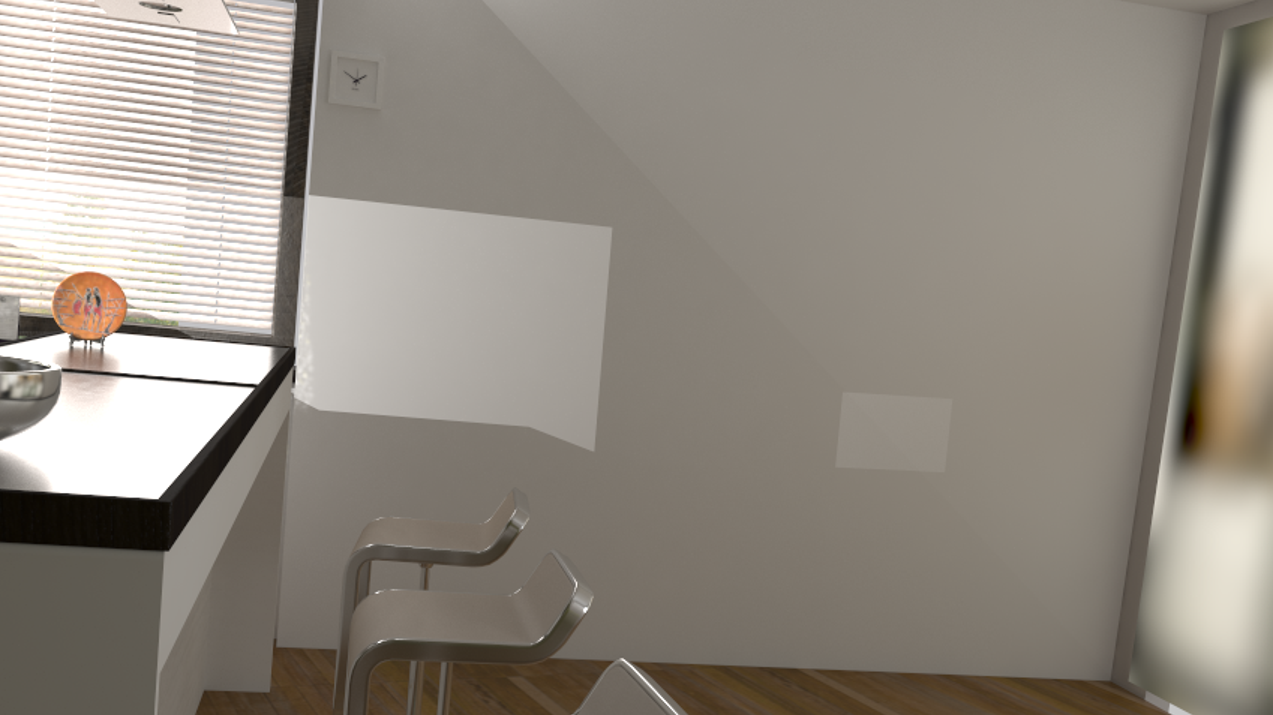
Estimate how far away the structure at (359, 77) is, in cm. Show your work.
Endpoints: (357, 56), (357, 107)
Physical size ≈ 17.9 cm
Size in pixels = 107 − 56 = 51 px
Focal length ≈ 1330 px
Depth = focal length × physical size ÷ size in pixels = 1330 × 17.9 ÷ 51 = 466.8 cm
